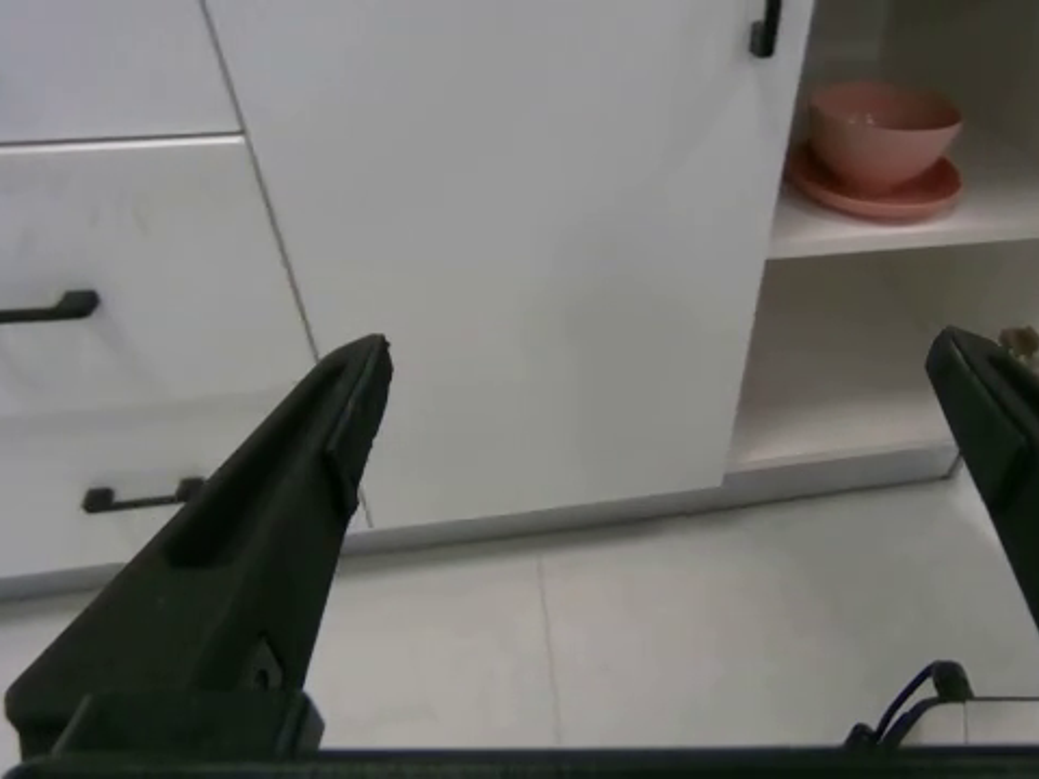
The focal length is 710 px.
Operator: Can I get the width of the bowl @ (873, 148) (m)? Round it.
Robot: 0.12 m
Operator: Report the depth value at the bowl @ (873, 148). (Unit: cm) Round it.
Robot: 63 cm
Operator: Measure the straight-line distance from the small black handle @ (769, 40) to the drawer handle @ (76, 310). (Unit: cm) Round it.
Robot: 51 cm
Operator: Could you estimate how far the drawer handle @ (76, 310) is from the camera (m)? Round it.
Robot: 0.50 m
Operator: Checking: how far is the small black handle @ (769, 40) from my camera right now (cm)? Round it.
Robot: 46 cm
